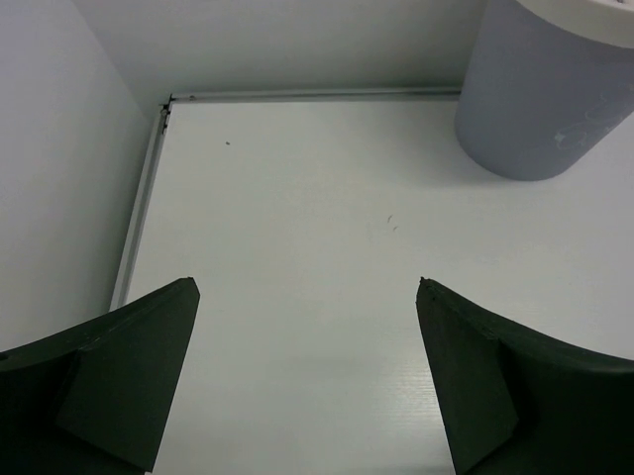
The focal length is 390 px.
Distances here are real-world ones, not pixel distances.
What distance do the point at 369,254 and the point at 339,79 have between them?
0.33 m

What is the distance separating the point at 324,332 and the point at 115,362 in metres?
0.40

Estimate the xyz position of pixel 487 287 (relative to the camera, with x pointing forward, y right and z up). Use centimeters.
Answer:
(49.5, 21.4, -6.4)

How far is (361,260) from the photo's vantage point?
51.8 cm

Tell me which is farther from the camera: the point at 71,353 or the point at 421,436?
the point at 421,436

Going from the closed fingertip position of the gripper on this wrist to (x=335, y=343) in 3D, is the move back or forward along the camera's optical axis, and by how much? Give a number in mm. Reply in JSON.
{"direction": "forward", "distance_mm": 324}

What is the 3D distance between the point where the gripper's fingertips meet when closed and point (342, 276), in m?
0.36

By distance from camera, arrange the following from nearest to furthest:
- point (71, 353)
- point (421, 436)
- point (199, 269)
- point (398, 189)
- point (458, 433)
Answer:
point (71, 353), point (458, 433), point (421, 436), point (199, 269), point (398, 189)

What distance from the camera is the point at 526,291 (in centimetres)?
49.2

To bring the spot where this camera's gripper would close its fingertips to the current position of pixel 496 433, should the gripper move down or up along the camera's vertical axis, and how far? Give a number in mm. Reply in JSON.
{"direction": "down", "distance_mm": 23}

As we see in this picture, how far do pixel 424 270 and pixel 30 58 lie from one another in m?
0.57

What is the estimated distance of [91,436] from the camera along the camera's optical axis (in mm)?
83

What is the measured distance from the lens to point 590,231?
1.715 ft

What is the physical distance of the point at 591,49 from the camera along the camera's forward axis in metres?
0.35

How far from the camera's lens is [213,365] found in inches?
18.41

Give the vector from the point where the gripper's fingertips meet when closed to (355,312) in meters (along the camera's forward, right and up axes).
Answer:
(0.340, 0.050, -0.075)

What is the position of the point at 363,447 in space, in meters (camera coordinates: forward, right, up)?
(0.424, 0.047, -0.231)

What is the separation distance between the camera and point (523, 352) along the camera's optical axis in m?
0.07

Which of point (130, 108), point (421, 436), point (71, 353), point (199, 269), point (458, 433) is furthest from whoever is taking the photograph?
point (130, 108)

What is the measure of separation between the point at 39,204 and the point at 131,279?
0.15 m

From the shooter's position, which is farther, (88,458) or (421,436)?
(421,436)

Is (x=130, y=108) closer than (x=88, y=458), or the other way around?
(x=88, y=458)

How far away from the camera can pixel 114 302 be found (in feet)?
1.69

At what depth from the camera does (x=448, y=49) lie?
0.60 m

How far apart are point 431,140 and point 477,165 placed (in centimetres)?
8.0

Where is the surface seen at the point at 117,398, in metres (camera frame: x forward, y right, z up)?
(0.094, -0.050, -0.039)

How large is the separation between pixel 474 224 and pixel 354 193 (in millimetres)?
172
